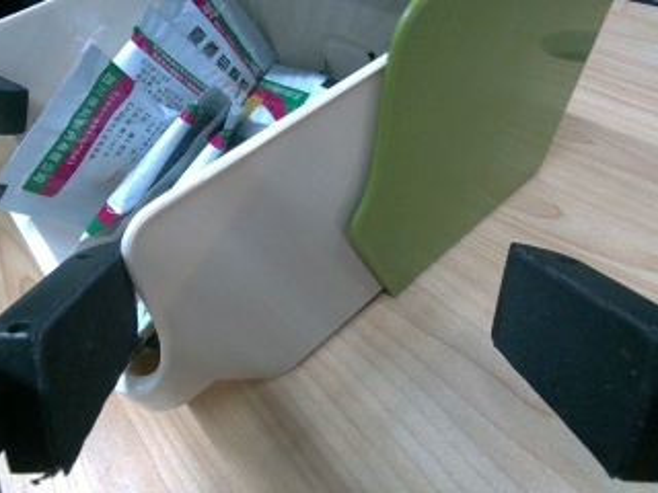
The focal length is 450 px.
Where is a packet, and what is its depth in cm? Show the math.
Location: (103, 122)
Endpoints: (37, 216), (133, 78)
Apparent size = √((133 − 37)² + (216 − 78)²) = 168 px
Real size ≈ 6.6 cm
Distance = focal length × real size / apparent size = 450 × 6.6 / 168 = 17.7 cm
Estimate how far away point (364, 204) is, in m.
0.133
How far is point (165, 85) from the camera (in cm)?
18.0
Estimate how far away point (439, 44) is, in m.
0.111
